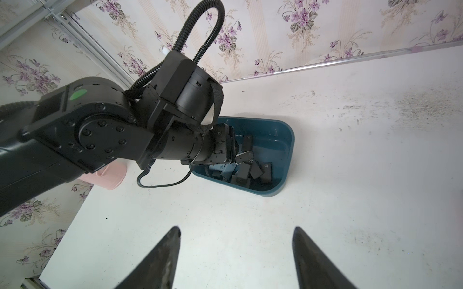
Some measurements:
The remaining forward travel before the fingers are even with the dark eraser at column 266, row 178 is 9 in.
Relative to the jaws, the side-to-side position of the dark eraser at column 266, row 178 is 3 in to the right.
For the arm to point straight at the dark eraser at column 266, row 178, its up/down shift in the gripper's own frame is 6 in down.
